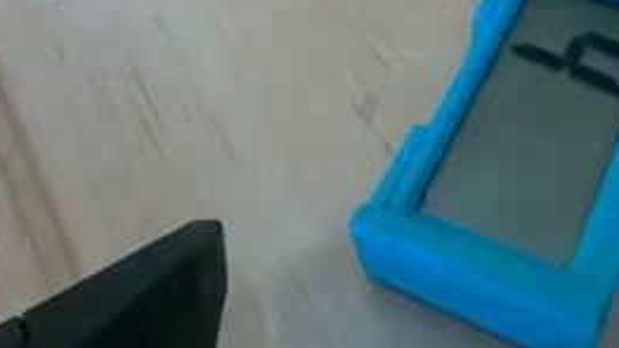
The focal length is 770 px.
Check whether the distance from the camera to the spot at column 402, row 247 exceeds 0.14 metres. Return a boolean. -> false
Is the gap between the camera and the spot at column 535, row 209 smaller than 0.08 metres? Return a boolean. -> false
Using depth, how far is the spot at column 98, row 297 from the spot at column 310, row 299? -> about 0.039 metres
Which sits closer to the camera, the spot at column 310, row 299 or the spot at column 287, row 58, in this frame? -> the spot at column 310, row 299
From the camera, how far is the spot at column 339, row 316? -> about 0.114 metres
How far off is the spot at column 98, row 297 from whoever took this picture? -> about 0.085 metres
